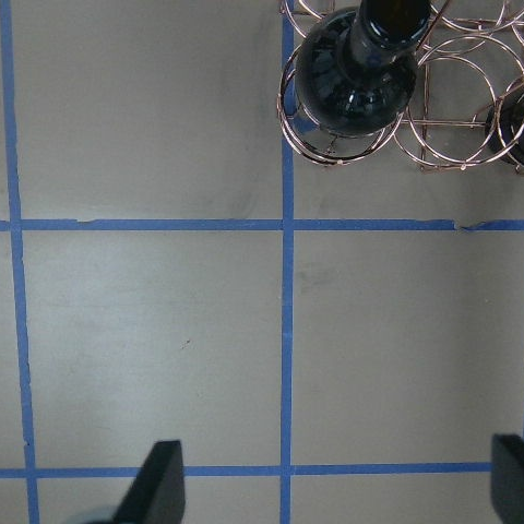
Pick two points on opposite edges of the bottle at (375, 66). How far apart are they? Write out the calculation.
Actual span ≈ 6.7 cm
Opposite edges: (301, 50), (416, 75)
Span in the image = √((416 - 301)² + (75 - 50)²) = 118 px
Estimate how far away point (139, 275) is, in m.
0.463
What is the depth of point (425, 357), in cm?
48.2
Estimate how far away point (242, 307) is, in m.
0.470
